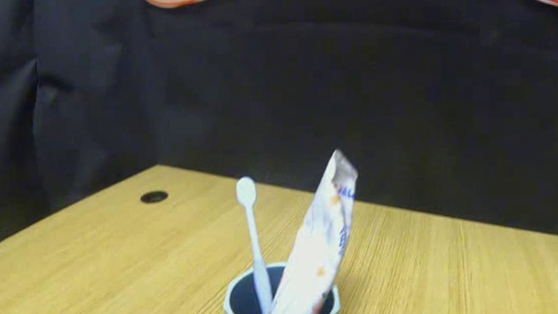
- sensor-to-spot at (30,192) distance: 53.3 cm
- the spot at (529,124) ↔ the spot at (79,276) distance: 58.0 cm
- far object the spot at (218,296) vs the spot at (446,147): the spot at (446,147)
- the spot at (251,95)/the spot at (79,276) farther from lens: the spot at (251,95)
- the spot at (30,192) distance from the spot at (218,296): 54.8 cm
